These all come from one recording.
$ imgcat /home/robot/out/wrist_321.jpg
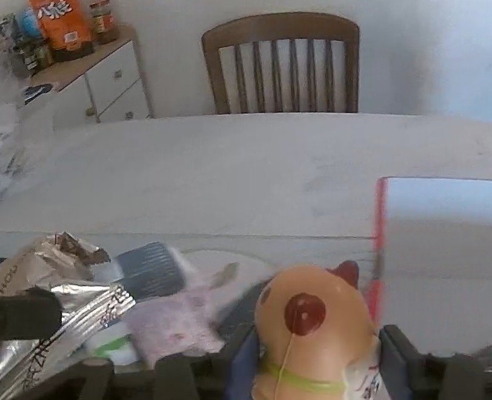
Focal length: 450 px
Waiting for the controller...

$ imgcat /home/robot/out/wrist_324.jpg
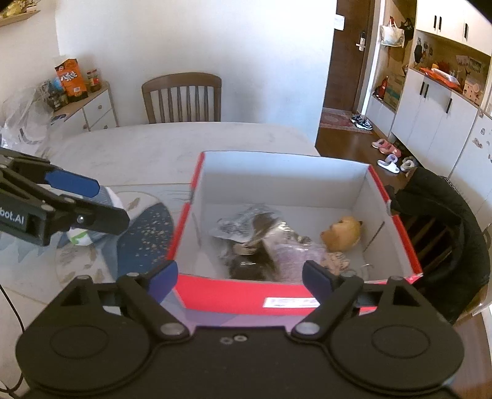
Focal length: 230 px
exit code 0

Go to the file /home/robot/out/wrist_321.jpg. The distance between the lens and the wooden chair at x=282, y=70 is 132.5 cm.
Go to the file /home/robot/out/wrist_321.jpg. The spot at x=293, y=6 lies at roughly 121.2 cm from the camera.
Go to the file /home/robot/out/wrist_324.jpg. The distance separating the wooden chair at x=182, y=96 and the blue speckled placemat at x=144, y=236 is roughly 108.4 cm.
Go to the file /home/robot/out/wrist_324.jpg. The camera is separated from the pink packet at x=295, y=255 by 27.1 cm.
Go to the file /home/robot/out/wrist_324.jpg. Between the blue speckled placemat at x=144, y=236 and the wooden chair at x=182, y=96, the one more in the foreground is the blue speckled placemat.
